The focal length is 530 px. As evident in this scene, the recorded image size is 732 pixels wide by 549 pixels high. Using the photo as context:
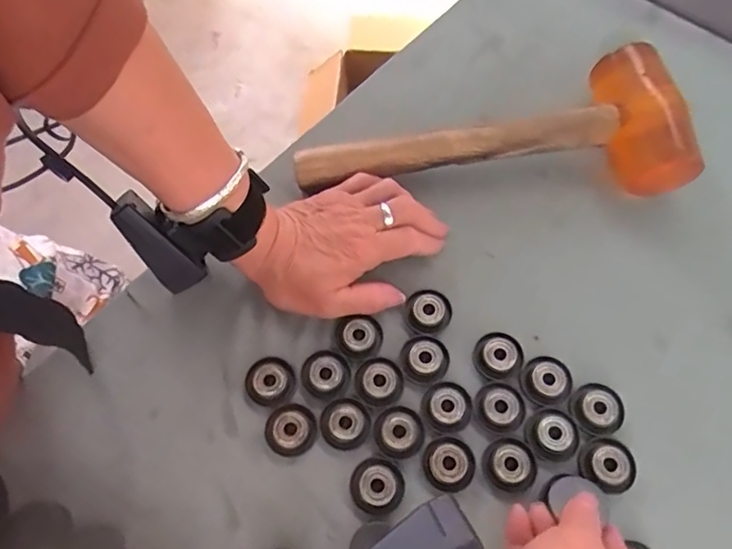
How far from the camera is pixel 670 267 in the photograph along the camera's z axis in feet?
1.27

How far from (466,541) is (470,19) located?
1.427 ft

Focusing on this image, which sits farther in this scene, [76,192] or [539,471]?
[76,192]

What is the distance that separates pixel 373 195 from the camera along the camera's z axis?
373mm

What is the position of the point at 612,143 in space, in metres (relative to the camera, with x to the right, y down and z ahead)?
(0.186, -0.098, 0.401)

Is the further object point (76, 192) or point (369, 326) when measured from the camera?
point (76, 192)

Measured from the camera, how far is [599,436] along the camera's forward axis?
13.19 inches

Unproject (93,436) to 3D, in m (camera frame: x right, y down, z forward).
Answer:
(-0.175, 0.104, 0.343)

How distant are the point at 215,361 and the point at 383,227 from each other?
14.4cm

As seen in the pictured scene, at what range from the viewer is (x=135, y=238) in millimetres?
339

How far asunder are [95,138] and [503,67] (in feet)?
1.18

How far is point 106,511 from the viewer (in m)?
0.33

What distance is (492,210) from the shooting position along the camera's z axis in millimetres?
404

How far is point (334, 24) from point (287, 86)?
21.0 cm

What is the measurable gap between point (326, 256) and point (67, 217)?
0.39 meters

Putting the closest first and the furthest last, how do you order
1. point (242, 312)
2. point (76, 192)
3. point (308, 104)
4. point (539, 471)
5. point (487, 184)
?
point (539, 471) < point (242, 312) < point (487, 184) < point (76, 192) < point (308, 104)

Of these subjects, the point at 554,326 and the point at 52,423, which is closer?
the point at 52,423

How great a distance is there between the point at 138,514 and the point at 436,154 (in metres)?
0.31

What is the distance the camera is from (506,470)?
32.3 cm

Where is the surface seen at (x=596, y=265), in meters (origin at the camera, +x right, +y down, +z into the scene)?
(0.172, -0.007, 0.398)

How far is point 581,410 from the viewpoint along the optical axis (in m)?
0.34

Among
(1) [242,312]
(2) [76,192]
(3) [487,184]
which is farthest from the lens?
(2) [76,192]

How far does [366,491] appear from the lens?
12.47 inches
